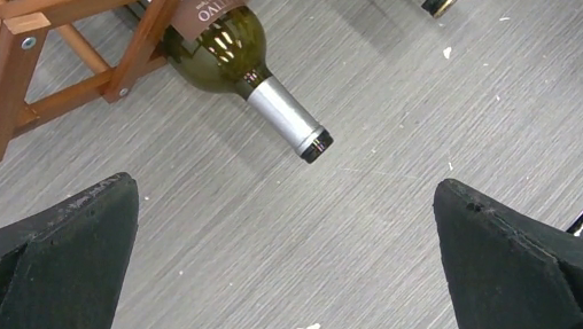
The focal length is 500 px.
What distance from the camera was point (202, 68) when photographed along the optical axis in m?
0.36

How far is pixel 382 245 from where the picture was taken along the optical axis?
1.481 ft

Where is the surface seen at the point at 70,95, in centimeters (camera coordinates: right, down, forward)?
(-15.2, -4.8, 33.7)

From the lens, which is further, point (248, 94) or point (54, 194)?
point (54, 194)

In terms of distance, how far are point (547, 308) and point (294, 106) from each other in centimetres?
29.5

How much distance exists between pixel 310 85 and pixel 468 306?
35.3 cm

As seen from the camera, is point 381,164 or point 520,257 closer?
point 520,257

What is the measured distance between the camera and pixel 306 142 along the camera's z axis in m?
0.36

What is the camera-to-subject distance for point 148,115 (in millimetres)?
454

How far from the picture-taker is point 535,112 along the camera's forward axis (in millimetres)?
456

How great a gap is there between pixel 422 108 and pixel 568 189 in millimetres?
152

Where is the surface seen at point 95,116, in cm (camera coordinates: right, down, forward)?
(-18.0, -4.5, 45.4)

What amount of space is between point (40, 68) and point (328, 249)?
314 millimetres

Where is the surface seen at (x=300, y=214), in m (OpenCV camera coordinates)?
(0.008, 0.045, 0.452)

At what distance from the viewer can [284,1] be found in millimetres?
458

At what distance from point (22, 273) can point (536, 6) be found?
19.50 inches

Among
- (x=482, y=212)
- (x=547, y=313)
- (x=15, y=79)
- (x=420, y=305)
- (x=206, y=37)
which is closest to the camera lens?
(x=547, y=313)

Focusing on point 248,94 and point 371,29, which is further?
point 371,29

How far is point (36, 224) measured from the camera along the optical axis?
4.16 inches

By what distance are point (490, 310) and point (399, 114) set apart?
36.0 centimetres

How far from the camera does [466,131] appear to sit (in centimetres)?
45.5

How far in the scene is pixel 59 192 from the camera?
45.1cm

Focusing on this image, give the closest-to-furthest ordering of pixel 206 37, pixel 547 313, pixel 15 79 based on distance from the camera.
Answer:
pixel 547 313, pixel 15 79, pixel 206 37
